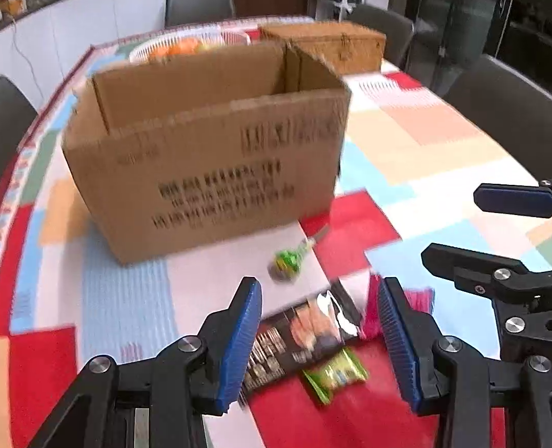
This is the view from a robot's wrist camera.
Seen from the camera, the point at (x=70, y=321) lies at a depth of 25 cm.
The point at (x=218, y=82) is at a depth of 33 cm.
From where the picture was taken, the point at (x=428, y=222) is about 33 cm away.
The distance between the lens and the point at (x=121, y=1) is 136 cm.
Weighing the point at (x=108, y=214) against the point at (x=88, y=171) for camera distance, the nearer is the point at (x=88, y=171).
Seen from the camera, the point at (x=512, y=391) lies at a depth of 6 cm.
